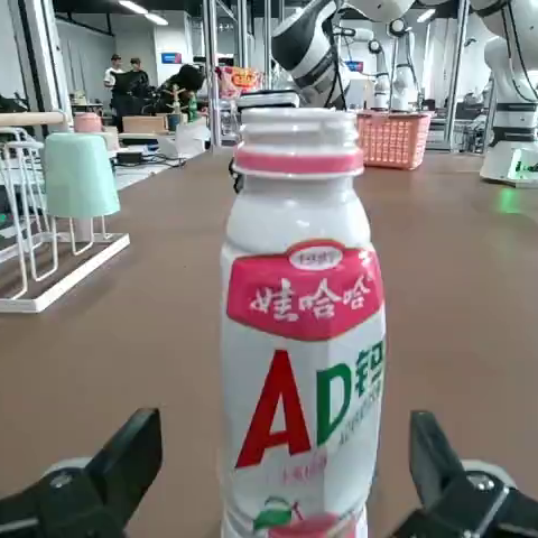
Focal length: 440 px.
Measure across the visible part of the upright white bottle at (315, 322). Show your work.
Real size ≈ 5.5 cm
Edge pixels: (221, 322), (385, 322)
Apparent size = 385 - 221 = 164 px
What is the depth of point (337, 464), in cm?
15.5
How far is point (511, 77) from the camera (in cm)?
112.5
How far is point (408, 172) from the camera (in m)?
1.341
